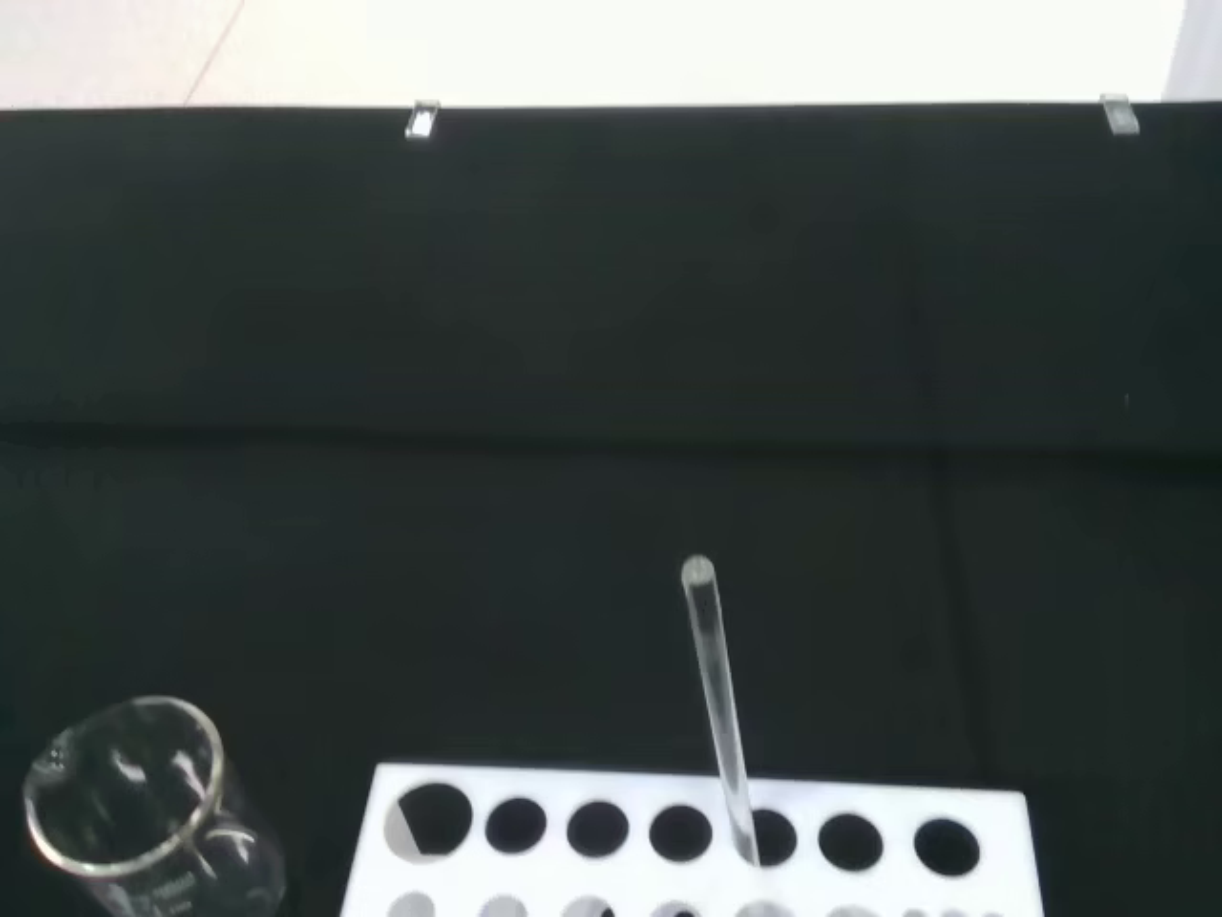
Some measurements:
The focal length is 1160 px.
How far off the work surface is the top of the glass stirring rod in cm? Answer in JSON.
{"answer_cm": 24.6}

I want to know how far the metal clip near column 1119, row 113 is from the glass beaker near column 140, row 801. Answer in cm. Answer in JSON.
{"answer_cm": 75.0}

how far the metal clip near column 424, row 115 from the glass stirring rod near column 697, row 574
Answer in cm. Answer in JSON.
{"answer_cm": 67.7}

